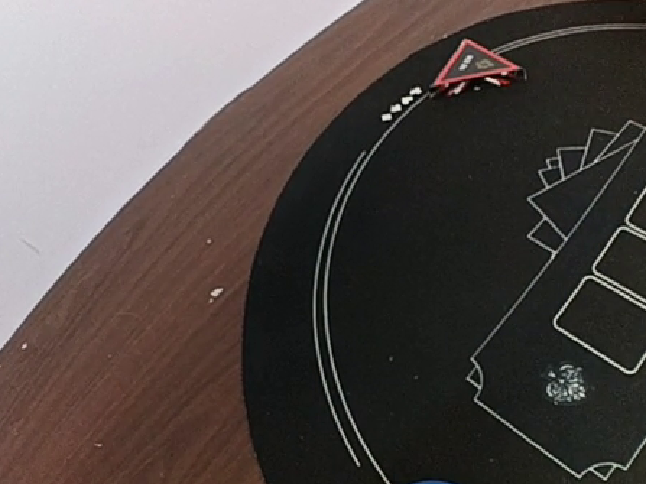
Tell me if the spot at (386, 110) is nearer to the camera than 50 cm.
Yes
Tell me if the spot at (204, 211) is nearer to the camera than 23 cm.
No
Tell me if the spot at (405, 276) is nearer to the camera than 10 cm.
No
